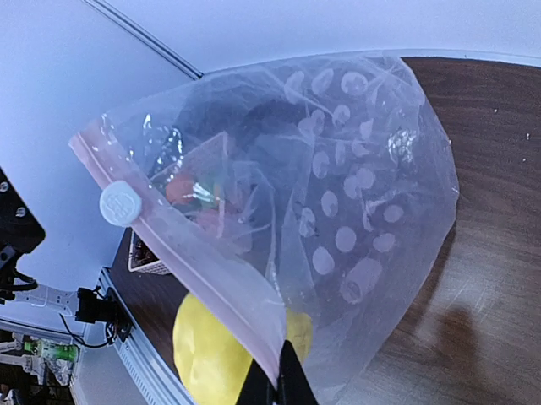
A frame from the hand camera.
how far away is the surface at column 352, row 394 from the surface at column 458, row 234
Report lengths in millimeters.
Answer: They're about 232mm apart.
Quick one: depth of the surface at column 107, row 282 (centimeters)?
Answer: The camera is 77.2cm from the surface at column 107, row 282.
